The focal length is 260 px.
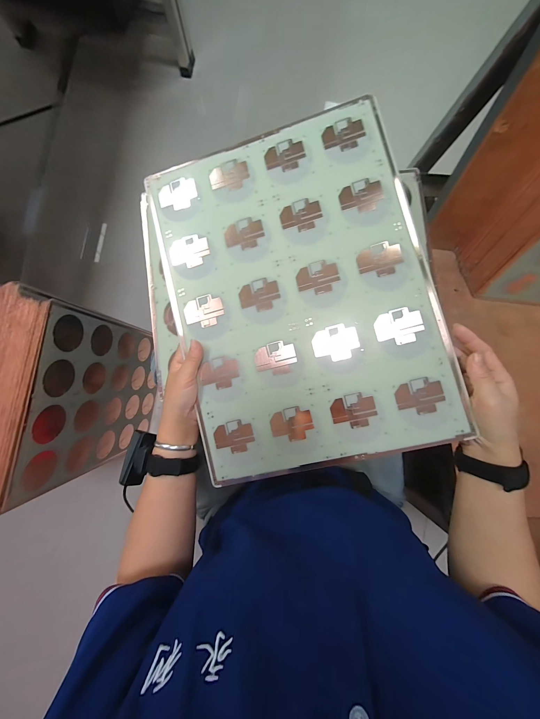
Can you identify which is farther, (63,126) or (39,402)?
(63,126)

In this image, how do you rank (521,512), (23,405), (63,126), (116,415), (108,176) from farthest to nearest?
(108,176) > (63,126) > (116,415) > (23,405) > (521,512)

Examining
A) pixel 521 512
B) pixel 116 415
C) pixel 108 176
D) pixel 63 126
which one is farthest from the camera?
pixel 108 176

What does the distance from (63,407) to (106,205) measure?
0.84 m

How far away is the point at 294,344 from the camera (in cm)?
34.1

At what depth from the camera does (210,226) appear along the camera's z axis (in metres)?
0.36

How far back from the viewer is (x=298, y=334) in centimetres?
34.1

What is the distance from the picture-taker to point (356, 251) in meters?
0.33

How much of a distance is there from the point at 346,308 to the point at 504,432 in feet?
0.72

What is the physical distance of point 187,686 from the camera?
0.17 m

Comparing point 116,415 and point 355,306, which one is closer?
point 355,306

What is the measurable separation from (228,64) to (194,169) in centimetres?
92.4

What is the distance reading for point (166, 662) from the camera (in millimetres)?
186

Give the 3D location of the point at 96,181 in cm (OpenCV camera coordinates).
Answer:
(-61.0, -62.5, 91.4)

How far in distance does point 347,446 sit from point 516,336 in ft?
1.82

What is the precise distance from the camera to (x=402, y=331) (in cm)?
32.0

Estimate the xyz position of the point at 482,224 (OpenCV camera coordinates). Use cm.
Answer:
(43.7, -27.8, 53.4)

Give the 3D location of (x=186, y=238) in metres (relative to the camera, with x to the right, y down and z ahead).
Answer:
(-0.116, -0.169, 0.363)

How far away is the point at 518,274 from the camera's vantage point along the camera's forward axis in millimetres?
521

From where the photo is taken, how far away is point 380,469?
0.45m

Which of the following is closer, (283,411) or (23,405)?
(283,411)

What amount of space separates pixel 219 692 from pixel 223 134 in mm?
1429

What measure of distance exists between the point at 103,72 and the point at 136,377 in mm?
958
